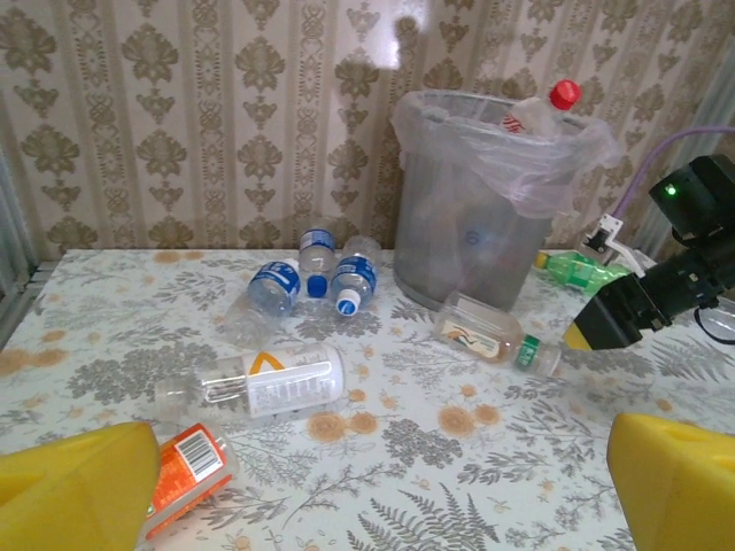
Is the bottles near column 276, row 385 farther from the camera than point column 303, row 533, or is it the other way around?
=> The bottles near column 276, row 385
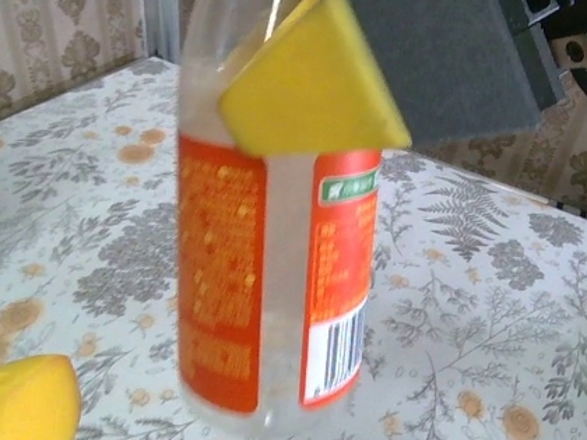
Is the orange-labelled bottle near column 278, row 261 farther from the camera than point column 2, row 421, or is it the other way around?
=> The orange-labelled bottle near column 278, row 261
